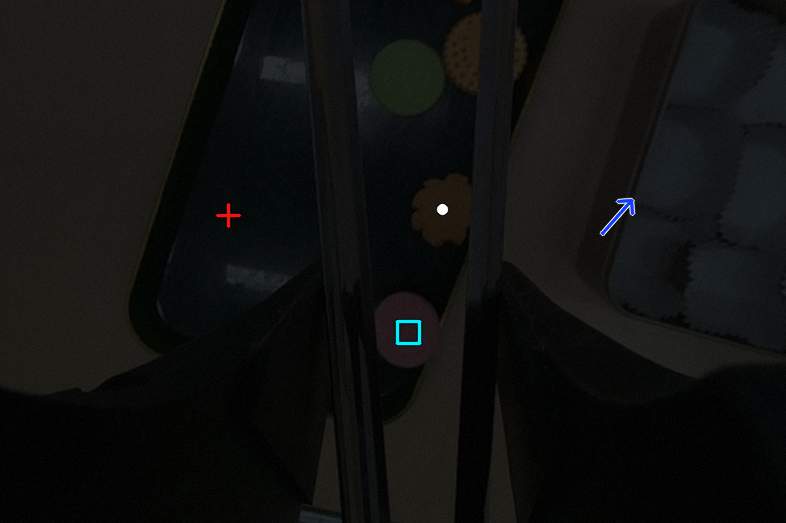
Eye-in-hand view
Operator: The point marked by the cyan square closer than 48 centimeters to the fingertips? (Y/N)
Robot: Y.
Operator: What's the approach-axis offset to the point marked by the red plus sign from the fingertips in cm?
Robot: Approx. 13.5 centimeters.
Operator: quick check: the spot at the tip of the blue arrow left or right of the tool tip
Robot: From what I can see, right.
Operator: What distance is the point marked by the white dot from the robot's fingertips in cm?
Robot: It's 18.2 centimeters.
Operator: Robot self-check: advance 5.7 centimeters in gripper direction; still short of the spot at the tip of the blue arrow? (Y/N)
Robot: Y.
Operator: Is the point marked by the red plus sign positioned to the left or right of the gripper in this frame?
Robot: For the point marked by the red plus sign, it's left.
